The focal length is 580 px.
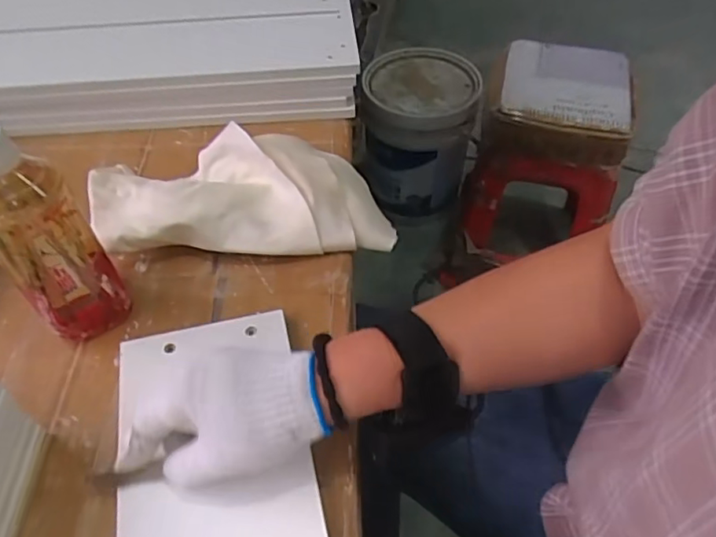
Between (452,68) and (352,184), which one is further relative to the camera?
(452,68)

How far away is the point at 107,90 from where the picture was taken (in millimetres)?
616

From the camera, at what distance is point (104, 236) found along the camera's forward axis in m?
0.50

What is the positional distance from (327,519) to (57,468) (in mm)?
195

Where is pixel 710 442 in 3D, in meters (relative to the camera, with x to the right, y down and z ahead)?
(0.136, 0.067, 0.224)

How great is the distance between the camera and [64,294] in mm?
426

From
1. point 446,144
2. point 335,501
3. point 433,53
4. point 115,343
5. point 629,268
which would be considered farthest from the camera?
point 433,53

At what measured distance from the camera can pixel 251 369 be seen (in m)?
0.35

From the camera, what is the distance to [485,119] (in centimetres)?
118.8

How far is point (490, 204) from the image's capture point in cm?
134.6

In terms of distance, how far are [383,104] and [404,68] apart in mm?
165

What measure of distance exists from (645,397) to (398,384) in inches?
6.07

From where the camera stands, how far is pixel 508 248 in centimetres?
185.6

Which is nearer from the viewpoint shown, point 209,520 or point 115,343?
point 209,520

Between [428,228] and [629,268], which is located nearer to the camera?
[629,268]

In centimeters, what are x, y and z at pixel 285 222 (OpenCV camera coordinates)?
(-6.5, -4.2, 52.0)

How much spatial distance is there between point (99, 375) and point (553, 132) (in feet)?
3.19

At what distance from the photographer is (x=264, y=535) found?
0.36 metres

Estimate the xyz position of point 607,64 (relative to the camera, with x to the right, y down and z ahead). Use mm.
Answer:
(538, -440, 1257)

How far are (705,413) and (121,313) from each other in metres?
0.42

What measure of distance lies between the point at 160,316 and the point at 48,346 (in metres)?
0.10

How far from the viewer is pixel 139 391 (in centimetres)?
37.1

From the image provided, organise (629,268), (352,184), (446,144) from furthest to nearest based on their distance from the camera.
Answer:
(446,144), (352,184), (629,268)
